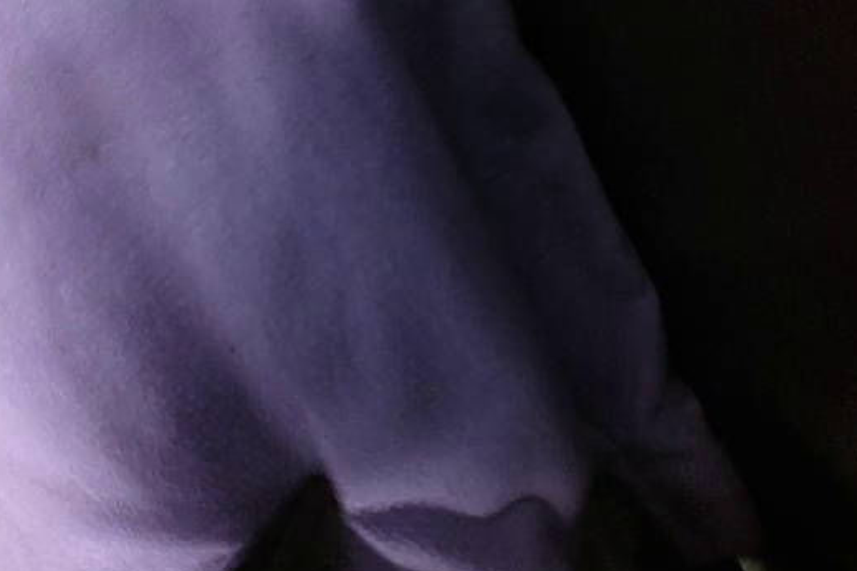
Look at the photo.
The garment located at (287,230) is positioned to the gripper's left.
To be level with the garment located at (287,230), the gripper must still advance 13 mm.
